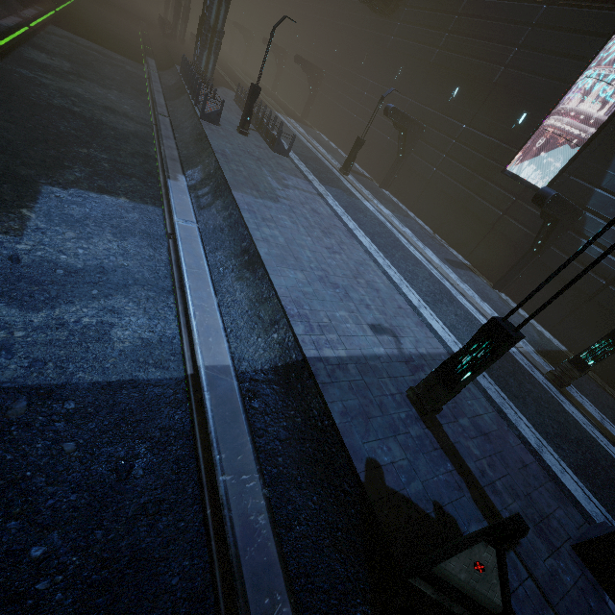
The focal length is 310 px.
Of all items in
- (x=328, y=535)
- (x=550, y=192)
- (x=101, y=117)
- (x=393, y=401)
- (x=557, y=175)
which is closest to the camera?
(x=328, y=535)

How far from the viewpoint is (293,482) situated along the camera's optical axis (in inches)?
202

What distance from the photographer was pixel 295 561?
4.44 metres

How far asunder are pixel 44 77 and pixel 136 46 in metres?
21.6

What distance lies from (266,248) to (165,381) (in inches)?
184

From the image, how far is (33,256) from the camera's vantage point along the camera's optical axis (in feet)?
21.4

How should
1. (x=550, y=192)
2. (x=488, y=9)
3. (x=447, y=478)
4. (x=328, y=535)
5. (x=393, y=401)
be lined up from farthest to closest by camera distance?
(x=488, y=9) → (x=550, y=192) → (x=393, y=401) → (x=447, y=478) → (x=328, y=535)

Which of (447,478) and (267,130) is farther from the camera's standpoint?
(267,130)

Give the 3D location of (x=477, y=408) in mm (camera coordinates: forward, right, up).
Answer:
(7582, 4182, -2500)

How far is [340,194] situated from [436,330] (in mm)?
10462

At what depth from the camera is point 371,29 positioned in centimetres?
2733

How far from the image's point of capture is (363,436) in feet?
17.8

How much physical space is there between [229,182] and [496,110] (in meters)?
16.8

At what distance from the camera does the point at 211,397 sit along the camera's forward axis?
511cm

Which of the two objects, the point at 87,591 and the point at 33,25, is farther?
the point at 33,25

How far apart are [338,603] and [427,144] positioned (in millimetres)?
24678

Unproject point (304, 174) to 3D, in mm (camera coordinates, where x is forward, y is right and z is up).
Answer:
(17000, -186, 7358)

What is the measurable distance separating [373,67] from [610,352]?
28637 mm

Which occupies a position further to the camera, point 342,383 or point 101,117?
point 101,117

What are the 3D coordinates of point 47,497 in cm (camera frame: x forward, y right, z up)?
(392, -331, -242)

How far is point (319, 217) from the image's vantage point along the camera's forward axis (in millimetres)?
12875

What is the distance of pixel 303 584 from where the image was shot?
4.28 metres

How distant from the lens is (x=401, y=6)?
24.7m
